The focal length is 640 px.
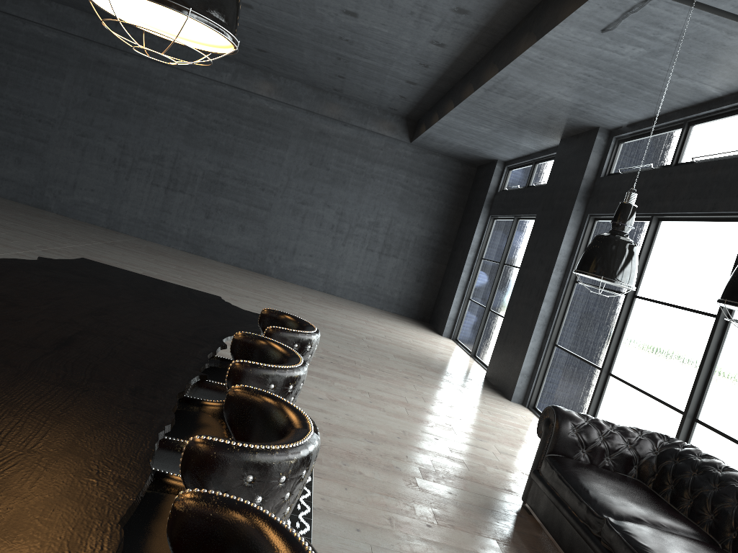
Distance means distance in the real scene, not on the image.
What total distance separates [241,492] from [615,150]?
8.00 m

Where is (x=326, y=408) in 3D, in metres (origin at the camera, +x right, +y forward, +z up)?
(-0.37, 5.68, -1.23)

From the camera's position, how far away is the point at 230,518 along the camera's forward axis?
3.47 ft

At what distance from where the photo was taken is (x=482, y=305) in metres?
12.1

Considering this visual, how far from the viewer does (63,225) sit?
12475 mm

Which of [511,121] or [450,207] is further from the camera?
[450,207]

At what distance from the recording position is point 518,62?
6835 millimetres

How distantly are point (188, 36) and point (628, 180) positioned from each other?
6.02 metres

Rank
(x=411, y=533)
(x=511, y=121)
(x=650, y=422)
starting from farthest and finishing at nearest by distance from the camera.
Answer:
1. (x=511, y=121)
2. (x=650, y=422)
3. (x=411, y=533)

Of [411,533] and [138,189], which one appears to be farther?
[138,189]

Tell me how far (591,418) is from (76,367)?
3.80 m

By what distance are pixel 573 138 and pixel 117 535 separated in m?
9.01

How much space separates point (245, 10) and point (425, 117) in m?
4.53

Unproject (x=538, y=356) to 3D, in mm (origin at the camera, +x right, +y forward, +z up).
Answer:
(2260, 8546, -1151)

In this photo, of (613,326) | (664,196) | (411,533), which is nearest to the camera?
(411,533)

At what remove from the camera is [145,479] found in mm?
1433

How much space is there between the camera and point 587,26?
17.8ft

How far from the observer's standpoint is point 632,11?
490 cm

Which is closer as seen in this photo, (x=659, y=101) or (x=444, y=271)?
(x=659, y=101)

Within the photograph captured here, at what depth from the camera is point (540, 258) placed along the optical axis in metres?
9.08

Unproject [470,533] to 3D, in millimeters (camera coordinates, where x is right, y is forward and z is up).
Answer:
(635, 3977, -1639)

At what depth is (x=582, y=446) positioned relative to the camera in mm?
4588

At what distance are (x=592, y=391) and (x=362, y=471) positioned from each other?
366 cm
